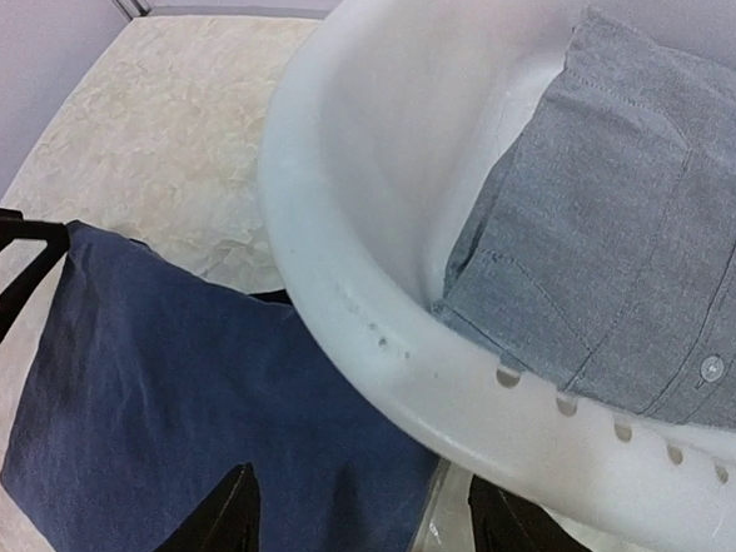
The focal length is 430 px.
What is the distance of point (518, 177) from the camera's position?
0.196 meters

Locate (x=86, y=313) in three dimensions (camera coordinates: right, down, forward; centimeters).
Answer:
(-17.9, 2.5, 23.1)

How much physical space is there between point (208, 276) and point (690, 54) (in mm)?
336

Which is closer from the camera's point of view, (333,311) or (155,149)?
(333,311)

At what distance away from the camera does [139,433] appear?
0.209 meters

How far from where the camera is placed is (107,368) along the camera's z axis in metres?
0.221

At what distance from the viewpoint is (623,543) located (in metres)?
0.161

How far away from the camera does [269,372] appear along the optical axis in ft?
0.662

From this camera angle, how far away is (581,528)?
17.0cm

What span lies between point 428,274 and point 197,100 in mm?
262

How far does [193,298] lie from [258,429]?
0.078 metres

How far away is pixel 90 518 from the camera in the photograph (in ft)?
0.641

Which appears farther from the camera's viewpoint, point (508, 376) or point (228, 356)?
point (228, 356)

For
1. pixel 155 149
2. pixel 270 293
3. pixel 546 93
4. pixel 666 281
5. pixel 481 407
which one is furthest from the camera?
pixel 155 149

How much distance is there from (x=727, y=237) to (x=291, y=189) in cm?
18.6

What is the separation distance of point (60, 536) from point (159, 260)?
0.654 ft

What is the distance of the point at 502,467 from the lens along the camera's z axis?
2.47 inches

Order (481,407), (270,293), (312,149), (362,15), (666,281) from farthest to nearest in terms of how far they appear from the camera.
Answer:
(270,293) > (666,281) > (362,15) > (312,149) > (481,407)

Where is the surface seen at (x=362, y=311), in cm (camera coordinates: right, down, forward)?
(-0.1, 0.6, 7.7)

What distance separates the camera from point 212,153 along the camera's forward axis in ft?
0.998

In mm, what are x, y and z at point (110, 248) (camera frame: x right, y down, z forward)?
(-158, -16, 229)

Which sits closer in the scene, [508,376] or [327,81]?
[508,376]

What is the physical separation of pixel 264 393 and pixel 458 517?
115 mm
